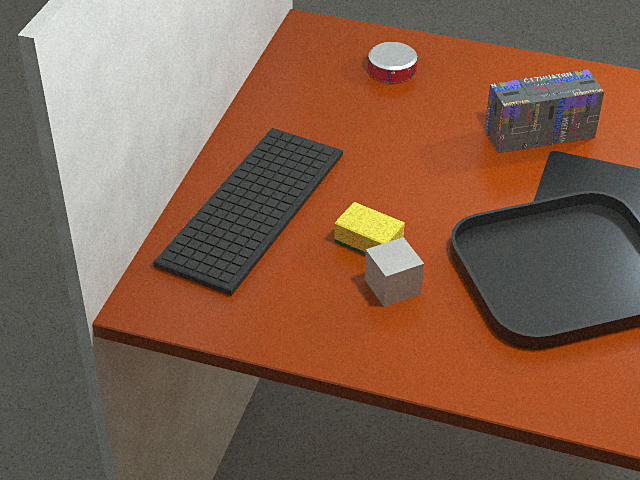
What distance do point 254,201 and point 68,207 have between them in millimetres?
385

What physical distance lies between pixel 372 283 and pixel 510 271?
0.668 feet

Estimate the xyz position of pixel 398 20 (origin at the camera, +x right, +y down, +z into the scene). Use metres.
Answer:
(0.242, -0.678, 3.673)

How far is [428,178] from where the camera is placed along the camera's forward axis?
187.7 centimetres

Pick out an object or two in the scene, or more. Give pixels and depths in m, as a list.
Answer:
- box [543, 110]: 1.886 m
- tray [553, 268]: 1.720 m

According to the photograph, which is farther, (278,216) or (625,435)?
(278,216)

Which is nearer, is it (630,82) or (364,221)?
(364,221)

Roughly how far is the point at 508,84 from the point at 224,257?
1.807ft

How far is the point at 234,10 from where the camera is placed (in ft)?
6.367

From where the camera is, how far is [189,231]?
1759mm

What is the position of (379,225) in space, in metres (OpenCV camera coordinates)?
(0.087, -0.021, 1.735)

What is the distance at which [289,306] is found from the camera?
5.479 feet

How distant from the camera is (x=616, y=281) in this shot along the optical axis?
170.1cm

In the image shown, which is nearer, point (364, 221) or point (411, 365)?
point (411, 365)

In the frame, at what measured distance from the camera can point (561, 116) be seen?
1904 millimetres

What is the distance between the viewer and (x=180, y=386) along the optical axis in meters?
2.083

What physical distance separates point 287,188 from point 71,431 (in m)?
0.949

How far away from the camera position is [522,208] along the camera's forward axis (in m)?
1.790
